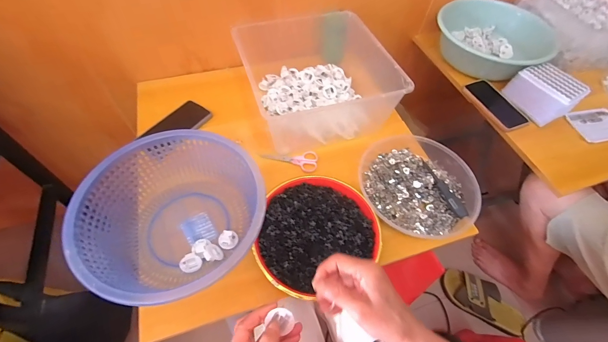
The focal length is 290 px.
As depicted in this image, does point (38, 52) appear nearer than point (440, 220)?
No

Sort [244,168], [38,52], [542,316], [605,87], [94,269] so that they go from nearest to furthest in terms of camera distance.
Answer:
[94,269] → [244,168] → [38,52] → [605,87] → [542,316]

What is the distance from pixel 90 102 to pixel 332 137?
0.657 m

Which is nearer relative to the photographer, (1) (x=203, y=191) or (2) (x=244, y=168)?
(2) (x=244, y=168)

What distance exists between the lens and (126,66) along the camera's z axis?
2.341 feet

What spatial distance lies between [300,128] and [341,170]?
126mm

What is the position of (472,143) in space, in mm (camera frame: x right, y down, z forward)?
(633, -103, 1073)

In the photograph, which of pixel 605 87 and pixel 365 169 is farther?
pixel 605 87

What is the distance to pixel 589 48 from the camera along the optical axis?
2.422ft

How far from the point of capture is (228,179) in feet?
1.737

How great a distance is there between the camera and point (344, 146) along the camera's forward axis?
0.634m

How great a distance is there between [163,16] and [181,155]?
0.363 meters

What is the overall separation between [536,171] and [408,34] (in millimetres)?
549

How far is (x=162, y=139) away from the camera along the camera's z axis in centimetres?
50.9

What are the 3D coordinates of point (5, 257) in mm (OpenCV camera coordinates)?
(-939, 271, 899)

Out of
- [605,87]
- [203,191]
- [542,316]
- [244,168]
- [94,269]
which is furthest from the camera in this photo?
[542,316]

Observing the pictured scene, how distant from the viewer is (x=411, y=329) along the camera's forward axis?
0.288 metres

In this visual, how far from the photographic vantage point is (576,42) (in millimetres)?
736

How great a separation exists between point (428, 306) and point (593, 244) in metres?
0.464

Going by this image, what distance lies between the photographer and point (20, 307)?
1.916ft

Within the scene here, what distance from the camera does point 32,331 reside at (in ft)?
1.998

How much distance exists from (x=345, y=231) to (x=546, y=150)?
1.881ft

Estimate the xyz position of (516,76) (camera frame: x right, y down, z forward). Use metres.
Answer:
(0.521, -0.233, 0.700)
